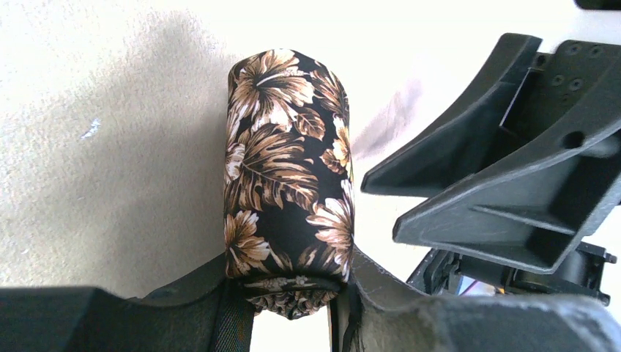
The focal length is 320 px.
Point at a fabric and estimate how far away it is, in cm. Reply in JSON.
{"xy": [288, 168], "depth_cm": 8.7}
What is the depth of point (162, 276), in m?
0.128
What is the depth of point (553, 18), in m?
0.485
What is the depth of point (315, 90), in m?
0.096
